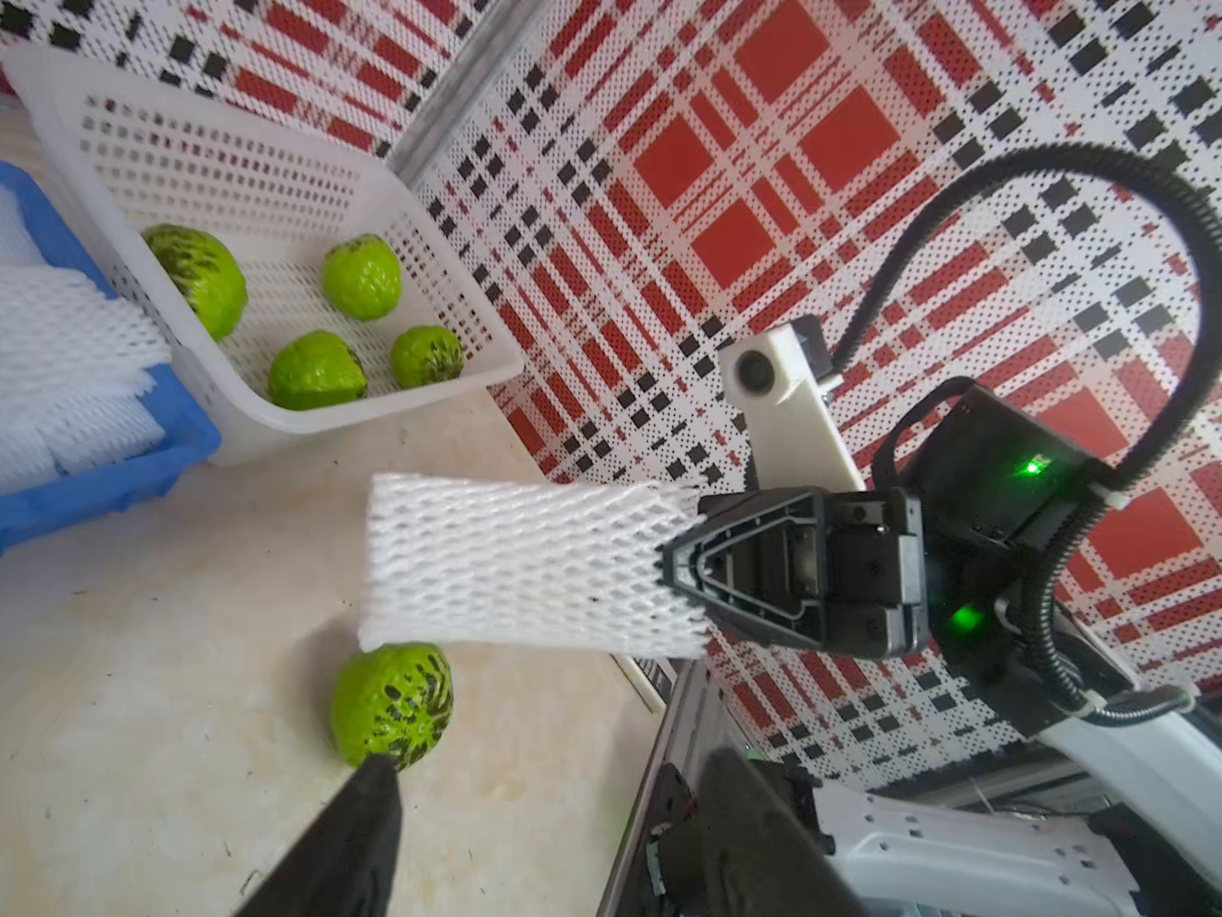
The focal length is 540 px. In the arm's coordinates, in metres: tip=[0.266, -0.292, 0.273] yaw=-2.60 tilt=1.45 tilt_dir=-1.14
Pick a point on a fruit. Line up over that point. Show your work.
Fruit: pixel (393, 694)
Where the gripper would land: below the picture
Gap right in the picture: about 0.058 m
Gap up in the picture: about 0.131 m
Picture right, in the arm's axes = (cos(yaw), sin(yaw)) = (cos(-2.60), sin(-2.60)) = (-0.857, -0.516)
Picture up, in the arm's axes = (-sin(yaw), cos(yaw)) = (0.516, -0.857)
Move = gap right * picture right + gap up * picture up = 0.058 * (-0.857, -0.516) + 0.131 * (0.516, -0.857) = (0.018, -0.142) m
New position = tip + move = (0.266, -0.292) + (0.018, -0.142) = (0.284, -0.434) m
Length of the move = sqrt(0.018^2 + (-0.142)^2) = 0.143 m
Lined up before the move (within 0.02 m)? 0.143 >= 0.02, so no
